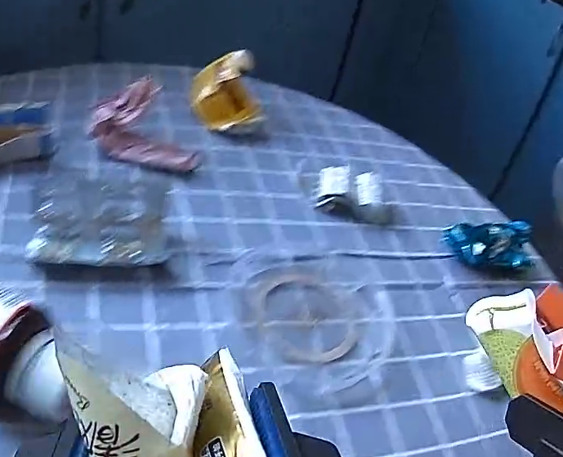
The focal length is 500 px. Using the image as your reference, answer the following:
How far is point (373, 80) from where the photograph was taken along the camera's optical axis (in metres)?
1.439

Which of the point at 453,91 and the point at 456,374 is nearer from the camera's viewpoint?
the point at 456,374

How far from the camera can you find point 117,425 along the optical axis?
87 mm

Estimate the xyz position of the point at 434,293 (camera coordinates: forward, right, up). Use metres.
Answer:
(0.304, 0.096, -0.038)

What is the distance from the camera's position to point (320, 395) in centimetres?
22.7

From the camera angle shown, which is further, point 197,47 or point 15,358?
point 197,47

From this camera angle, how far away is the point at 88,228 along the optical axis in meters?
0.258

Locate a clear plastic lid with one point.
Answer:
(302, 317)

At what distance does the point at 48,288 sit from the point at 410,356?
0.630 feet

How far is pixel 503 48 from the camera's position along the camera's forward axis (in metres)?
1.259

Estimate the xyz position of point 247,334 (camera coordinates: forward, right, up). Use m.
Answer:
(0.242, -0.016, -0.052)

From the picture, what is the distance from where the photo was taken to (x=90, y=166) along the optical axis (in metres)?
0.307

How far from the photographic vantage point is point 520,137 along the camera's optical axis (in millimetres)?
1344

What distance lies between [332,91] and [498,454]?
1.120 m

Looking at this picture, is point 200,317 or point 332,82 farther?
point 332,82

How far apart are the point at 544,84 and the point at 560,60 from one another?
86 millimetres

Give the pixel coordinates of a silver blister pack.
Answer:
[96, 222]

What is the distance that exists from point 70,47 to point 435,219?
1.423 feet

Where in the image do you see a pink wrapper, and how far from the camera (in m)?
(121, 136), 0.322 m

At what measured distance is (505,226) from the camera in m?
0.336

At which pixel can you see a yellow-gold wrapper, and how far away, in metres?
[225,96], 0.372 metres
